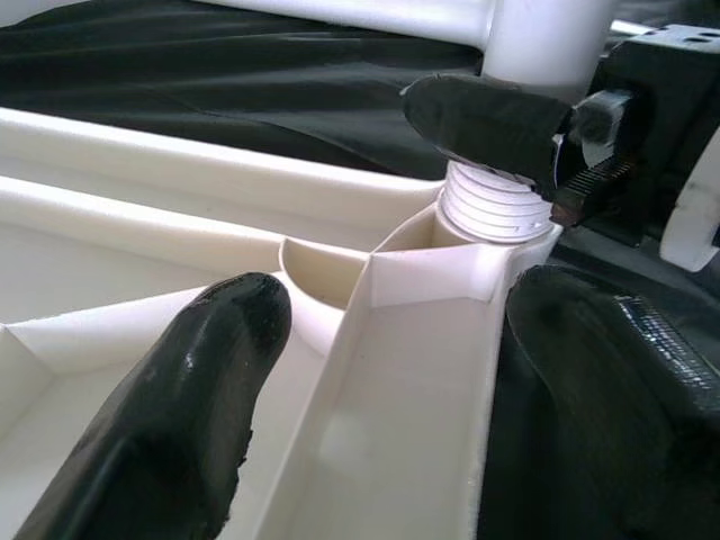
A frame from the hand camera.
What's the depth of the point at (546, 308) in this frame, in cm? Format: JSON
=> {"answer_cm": 8.6}
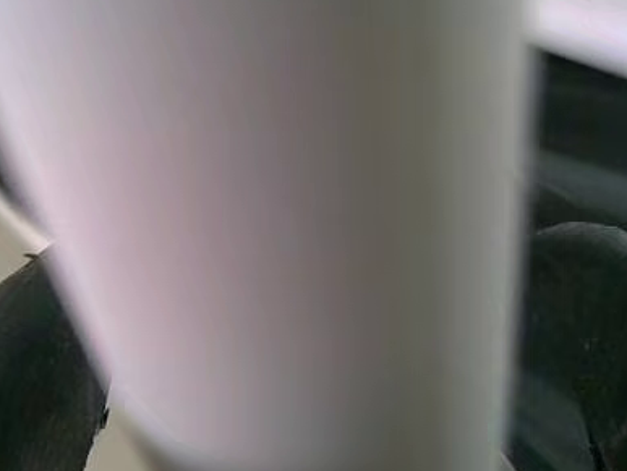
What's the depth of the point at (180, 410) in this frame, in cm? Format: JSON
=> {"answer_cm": 6.6}
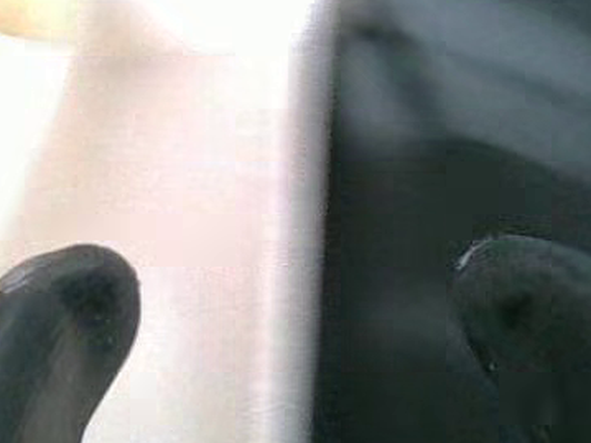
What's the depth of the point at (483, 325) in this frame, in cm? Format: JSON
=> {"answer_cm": 9.5}
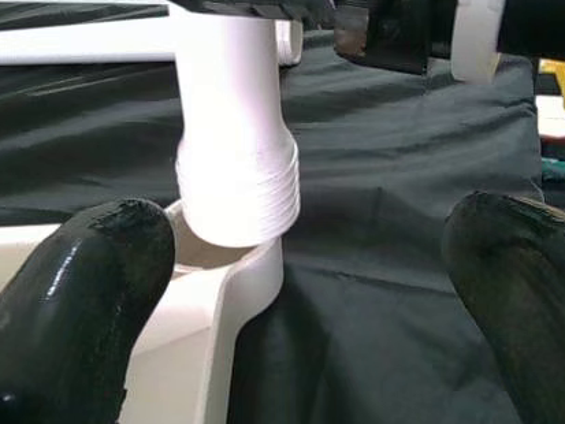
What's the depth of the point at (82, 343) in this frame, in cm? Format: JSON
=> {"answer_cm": 6.4}
